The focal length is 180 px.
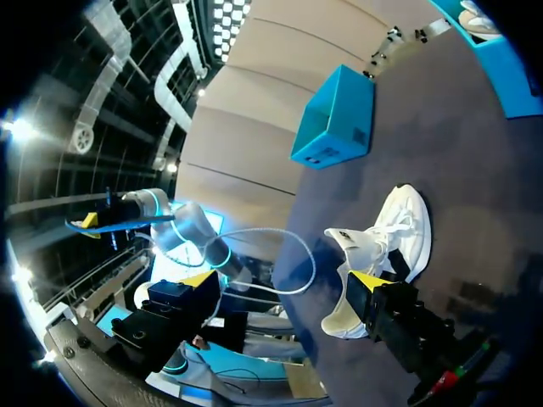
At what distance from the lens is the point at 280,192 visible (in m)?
2.052

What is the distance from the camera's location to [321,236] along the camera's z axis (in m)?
0.609

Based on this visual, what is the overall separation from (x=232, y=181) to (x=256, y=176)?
28.3 cm

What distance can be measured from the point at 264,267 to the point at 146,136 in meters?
5.564

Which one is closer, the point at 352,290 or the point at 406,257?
the point at 352,290

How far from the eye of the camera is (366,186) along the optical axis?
0.439m

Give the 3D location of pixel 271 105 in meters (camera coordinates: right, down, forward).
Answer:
(-0.139, -1.159, 1.767)

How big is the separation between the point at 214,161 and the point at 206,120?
473 mm

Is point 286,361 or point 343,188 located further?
point 286,361

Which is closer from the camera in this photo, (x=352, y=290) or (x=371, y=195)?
(x=352, y=290)

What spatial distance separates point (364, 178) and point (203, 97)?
1.924m

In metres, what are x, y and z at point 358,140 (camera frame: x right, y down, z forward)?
(0.211, -0.192, 0.445)

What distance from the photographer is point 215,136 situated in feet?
5.640

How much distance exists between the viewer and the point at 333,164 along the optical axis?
64.6 centimetres

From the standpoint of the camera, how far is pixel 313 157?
644 millimetres

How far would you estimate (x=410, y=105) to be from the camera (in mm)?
301

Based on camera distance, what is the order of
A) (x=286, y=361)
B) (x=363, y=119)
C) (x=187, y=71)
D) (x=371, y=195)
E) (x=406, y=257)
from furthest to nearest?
(x=187, y=71)
(x=286, y=361)
(x=363, y=119)
(x=371, y=195)
(x=406, y=257)

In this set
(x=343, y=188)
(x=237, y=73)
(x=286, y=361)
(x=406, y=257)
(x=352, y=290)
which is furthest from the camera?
(x=237, y=73)

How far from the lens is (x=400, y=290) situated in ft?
0.212

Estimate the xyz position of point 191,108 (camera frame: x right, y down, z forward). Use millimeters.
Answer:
(-3358, -3642, 5150)

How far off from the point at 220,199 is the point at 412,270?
2.000m

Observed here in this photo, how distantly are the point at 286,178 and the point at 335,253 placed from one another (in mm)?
1584

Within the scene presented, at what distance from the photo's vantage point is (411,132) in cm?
30.1
